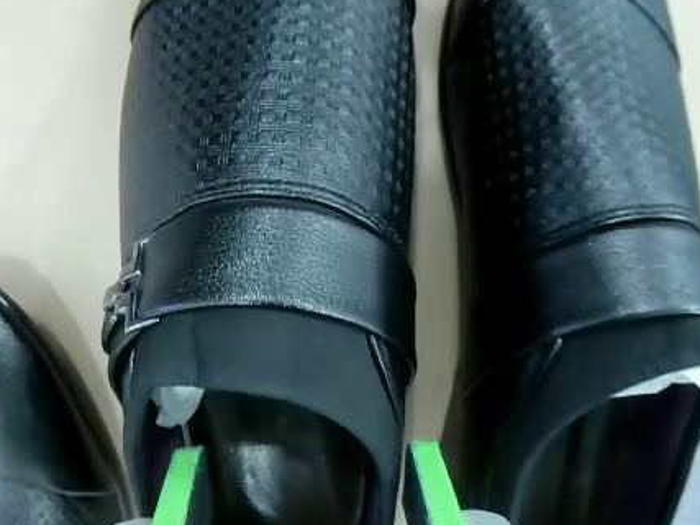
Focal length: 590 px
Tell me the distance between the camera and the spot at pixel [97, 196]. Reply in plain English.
Maybe 7.7 inches.
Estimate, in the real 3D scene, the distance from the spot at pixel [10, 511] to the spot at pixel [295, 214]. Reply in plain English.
They're about 5.8 inches apart.
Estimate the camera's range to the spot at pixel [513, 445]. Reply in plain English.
Approximately 5.4 inches.
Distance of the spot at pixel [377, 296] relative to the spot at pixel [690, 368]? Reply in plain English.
They're about 2.9 inches apart.
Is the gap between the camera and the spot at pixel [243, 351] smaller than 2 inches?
no
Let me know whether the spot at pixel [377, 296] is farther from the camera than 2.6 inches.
yes
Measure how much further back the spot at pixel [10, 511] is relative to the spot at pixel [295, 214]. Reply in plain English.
Approximately 1.7 inches.
